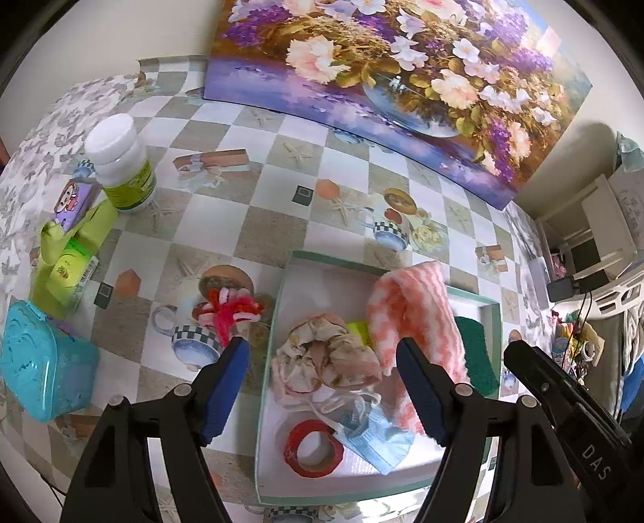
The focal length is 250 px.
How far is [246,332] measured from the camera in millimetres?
212

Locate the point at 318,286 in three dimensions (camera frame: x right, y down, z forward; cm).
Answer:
(-0.2, 1.0, 24.0)

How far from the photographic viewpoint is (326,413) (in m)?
0.205

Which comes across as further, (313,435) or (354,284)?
(354,284)

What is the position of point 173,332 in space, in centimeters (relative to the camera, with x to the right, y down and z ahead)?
(-13.4, 5.1, 19.2)

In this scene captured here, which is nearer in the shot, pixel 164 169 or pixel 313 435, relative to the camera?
pixel 313 435

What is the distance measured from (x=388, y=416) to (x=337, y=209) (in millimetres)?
231

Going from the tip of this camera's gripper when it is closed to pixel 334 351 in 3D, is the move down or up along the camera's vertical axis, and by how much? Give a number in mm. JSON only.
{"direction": "down", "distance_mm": 24}

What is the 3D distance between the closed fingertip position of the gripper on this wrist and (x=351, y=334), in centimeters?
7.0

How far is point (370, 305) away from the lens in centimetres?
20.8

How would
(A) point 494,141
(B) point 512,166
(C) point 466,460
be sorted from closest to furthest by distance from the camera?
(C) point 466,460, (A) point 494,141, (B) point 512,166

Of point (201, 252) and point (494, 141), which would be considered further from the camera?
point (494, 141)

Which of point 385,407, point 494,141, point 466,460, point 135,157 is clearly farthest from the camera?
point 494,141

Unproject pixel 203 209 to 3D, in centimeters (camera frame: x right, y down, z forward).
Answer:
(-12.4, -7.1, 23.4)

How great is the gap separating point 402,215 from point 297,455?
306 mm

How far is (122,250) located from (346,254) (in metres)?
0.245

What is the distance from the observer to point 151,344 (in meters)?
0.181

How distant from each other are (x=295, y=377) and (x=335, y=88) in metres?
0.360

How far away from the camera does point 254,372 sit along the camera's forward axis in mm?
204

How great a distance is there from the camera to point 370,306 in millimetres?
208

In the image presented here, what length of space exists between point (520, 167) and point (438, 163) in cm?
18.2

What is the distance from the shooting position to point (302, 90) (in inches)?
10.96

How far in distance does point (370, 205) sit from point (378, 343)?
17.4 cm

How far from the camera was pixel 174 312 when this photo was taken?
197mm

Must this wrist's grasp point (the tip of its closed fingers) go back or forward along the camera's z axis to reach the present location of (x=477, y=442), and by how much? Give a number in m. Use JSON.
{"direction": "back", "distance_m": 0.084}

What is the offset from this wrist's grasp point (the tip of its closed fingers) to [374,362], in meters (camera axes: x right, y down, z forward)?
(0.041, 0.031, 0.048)

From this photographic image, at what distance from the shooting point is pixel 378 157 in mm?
331
